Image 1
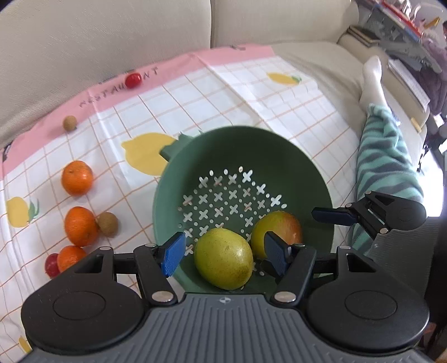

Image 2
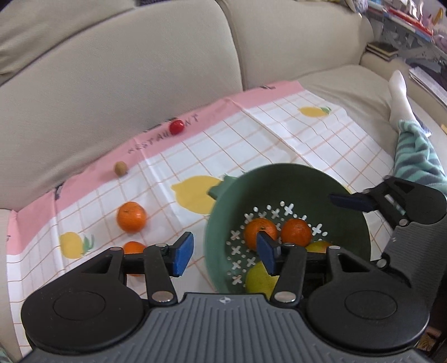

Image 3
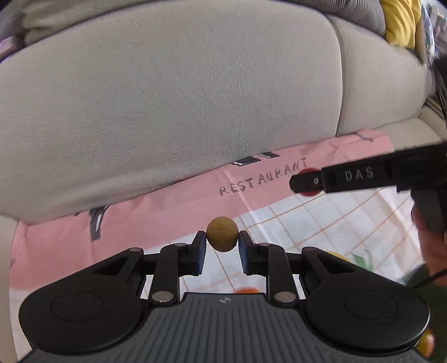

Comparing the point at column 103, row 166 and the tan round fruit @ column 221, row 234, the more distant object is the point at column 103, row 166.
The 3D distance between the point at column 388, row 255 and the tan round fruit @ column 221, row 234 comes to 28 centimeters.
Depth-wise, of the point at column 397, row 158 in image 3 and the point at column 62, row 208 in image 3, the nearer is the point at column 397, row 158 in image 3.
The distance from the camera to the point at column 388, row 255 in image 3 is 23 centimeters.
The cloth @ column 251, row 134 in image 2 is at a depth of 40 centimeters.
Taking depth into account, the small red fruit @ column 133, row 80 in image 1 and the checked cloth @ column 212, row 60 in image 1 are 18 centimeters apart.
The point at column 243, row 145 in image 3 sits 36 centimeters from the camera.
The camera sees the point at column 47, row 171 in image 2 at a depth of 36 centimeters.
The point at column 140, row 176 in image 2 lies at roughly 35 centimeters from the camera.
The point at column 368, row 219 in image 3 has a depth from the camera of 27 centimeters.
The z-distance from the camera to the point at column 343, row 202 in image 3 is 29 centimeters.
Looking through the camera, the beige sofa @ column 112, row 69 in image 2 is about 35 centimeters away.
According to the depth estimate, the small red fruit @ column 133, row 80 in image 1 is 32 centimeters from the camera.
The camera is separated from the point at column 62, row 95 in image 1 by 30 centimeters.
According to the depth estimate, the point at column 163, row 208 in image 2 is 31 centimeters from the camera.
